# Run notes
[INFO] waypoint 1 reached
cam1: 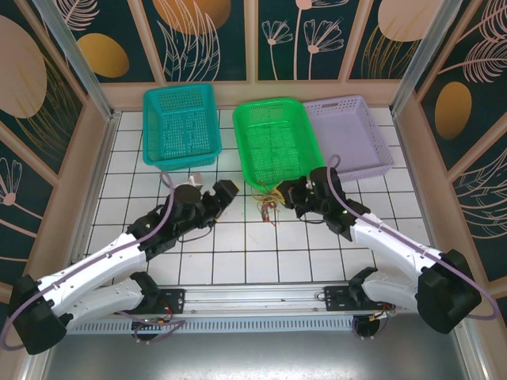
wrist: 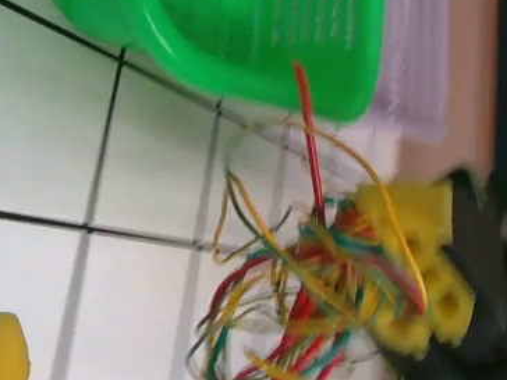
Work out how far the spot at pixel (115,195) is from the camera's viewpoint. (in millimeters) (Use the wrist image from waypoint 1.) 329 mm
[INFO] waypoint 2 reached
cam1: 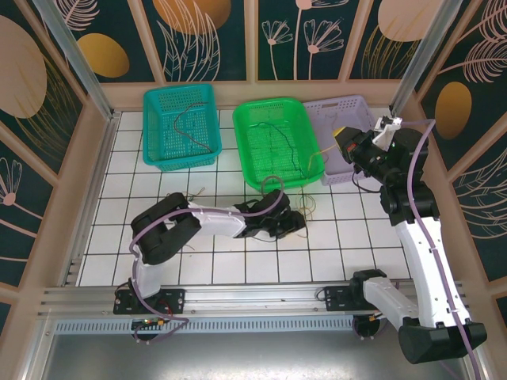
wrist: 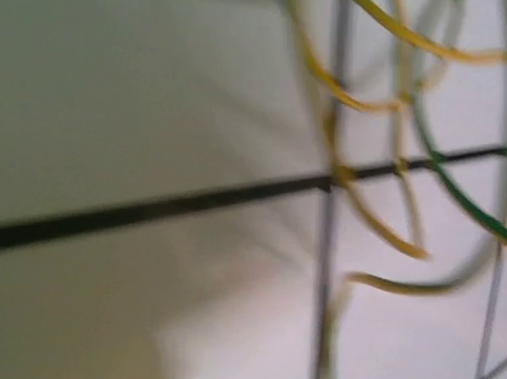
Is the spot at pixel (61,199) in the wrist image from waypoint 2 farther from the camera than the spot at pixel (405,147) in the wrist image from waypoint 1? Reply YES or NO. NO
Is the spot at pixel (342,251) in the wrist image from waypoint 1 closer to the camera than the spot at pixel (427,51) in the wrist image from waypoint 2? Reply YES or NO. NO
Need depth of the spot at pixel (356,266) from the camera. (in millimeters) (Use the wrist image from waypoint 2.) 133 mm
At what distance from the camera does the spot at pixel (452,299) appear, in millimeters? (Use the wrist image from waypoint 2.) 173 mm
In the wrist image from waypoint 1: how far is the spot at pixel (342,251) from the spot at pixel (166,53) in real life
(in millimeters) 105 mm
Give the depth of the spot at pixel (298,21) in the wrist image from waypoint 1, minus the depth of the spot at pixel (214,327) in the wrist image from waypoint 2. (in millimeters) 316 mm
